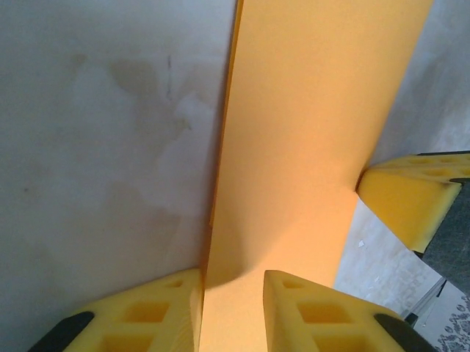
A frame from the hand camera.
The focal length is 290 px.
**How far should the hand move laterally to line up with the paper at x=309, y=147 in m?**
Right: 0.028 m.

**How far must the jaws travel forward to reach the level of the paper at x=309, y=147 in m?**
Around 0.030 m.

